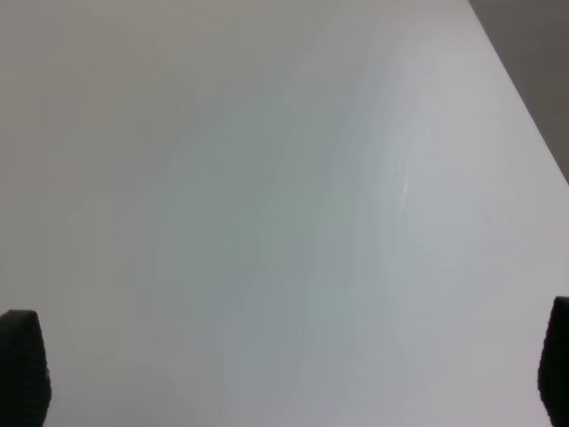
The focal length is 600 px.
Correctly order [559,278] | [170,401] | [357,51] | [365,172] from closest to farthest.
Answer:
[170,401] < [559,278] < [365,172] < [357,51]

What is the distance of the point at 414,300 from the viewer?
1.195 feet

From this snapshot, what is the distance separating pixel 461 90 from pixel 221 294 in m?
0.261

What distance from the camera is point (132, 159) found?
17.29 inches

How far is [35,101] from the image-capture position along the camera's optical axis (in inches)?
18.85

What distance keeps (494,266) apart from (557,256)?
42 mm

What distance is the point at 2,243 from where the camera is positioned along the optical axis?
1.289ft

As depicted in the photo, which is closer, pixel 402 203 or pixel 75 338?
pixel 75 338

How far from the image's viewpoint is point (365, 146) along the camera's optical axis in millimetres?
446

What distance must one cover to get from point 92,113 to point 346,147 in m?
0.200

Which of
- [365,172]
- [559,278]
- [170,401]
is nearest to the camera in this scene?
[170,401]

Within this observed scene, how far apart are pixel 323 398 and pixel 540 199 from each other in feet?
0.681

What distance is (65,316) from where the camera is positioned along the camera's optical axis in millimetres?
359

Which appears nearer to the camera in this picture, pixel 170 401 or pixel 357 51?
pixel 170 401

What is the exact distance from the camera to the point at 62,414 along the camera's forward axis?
1.058 feet

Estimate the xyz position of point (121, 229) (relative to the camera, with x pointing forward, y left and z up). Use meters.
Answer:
(0.399, 0.109, -0.011)

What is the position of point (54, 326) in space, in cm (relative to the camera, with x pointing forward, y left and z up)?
(35.5, 13.6, -6.7)

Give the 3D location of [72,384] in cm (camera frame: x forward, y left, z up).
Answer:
(33.3, 11.7, -9.5)

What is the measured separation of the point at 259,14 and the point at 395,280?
302 mm

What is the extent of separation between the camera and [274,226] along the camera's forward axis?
0.400 meters

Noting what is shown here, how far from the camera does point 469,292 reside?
367mm

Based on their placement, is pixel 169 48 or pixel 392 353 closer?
pixel 392 353

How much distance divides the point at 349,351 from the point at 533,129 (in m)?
0.234
